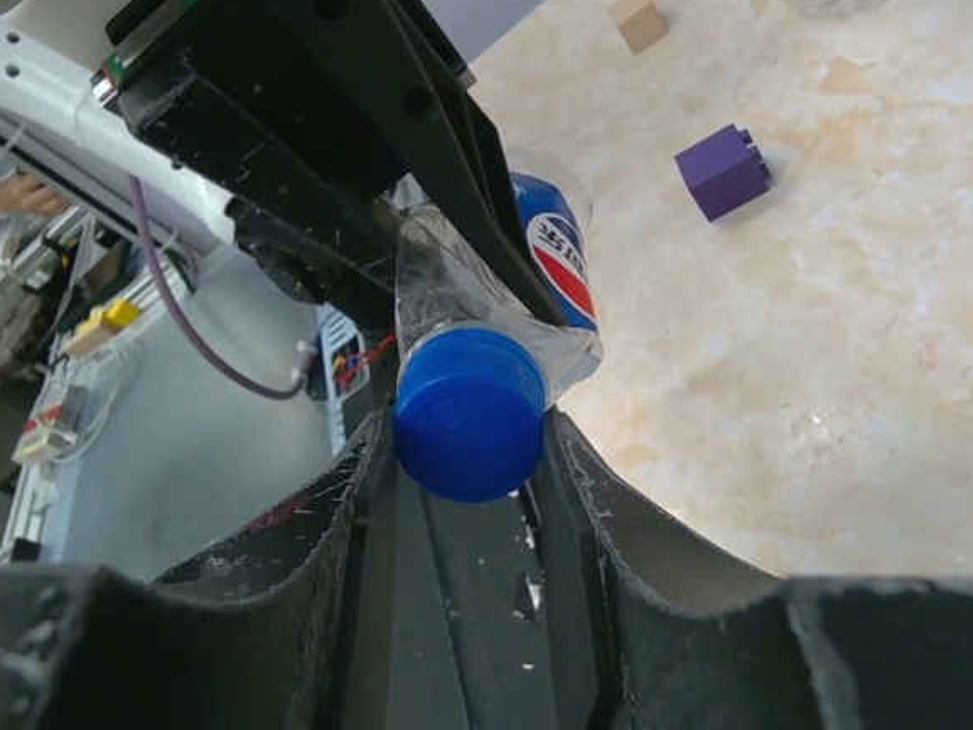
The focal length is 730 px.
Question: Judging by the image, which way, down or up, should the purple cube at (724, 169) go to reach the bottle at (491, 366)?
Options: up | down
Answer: down

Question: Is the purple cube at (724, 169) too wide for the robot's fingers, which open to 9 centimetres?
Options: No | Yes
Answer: No

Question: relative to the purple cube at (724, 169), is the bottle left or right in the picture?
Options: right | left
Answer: left

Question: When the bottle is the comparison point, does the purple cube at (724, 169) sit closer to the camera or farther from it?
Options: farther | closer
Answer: farther

